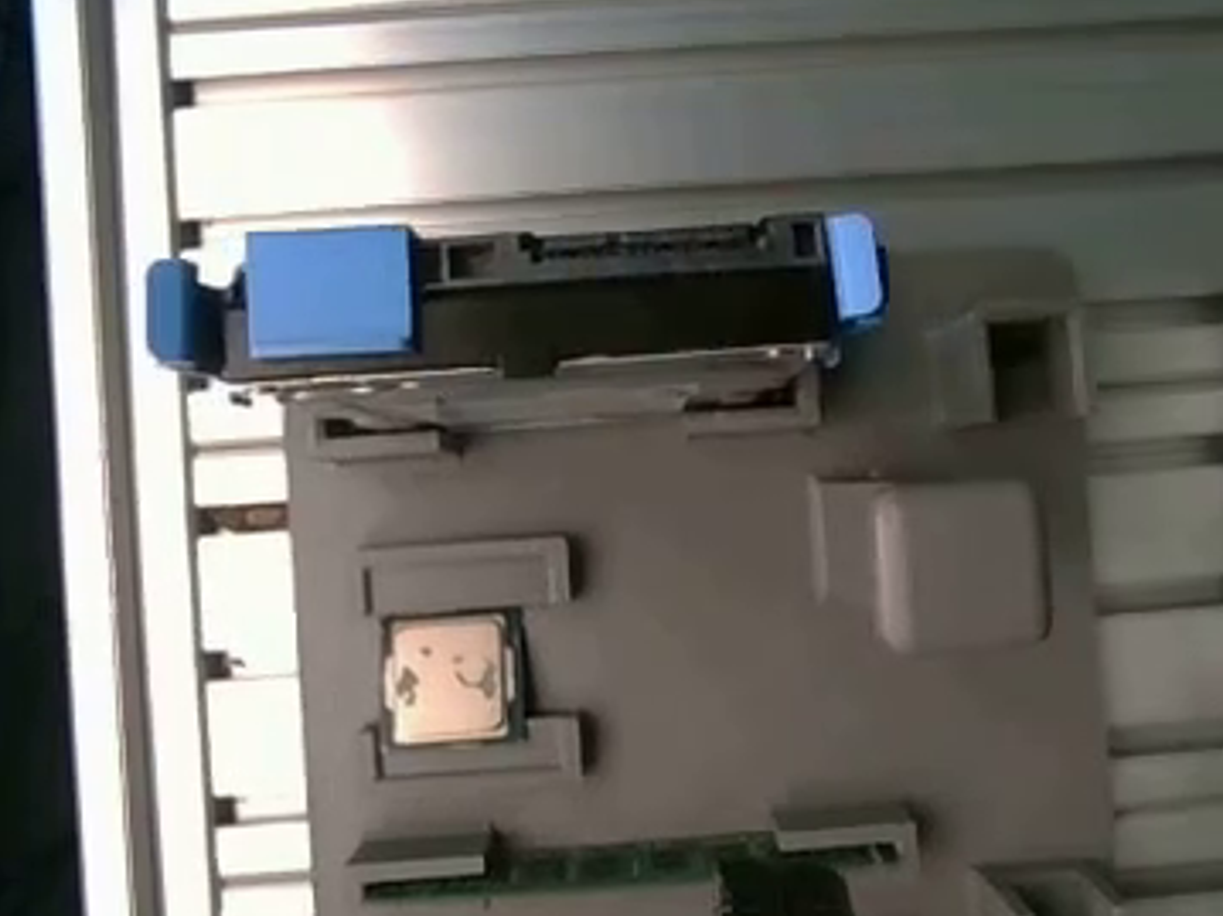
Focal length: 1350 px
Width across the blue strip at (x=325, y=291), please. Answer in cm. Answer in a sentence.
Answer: The real width of the blue strip at (x=325, y=291) is roughly 2.6 cm.
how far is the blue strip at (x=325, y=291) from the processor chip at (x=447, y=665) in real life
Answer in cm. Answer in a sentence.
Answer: Measured in 3D, the distance from the processor chip at (x=447, y=665) to the blue strip at (x=325, y=291) is 16.5 cm.
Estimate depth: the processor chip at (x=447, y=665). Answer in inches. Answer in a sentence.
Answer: The processor chip at (x=447, y=665) is at a depth of 14.0 in.
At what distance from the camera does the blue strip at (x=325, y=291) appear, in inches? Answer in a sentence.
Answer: The depth of the blue strip at (x=325, y=291) is 8.4 in.
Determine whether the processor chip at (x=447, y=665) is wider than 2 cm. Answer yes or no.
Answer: yes
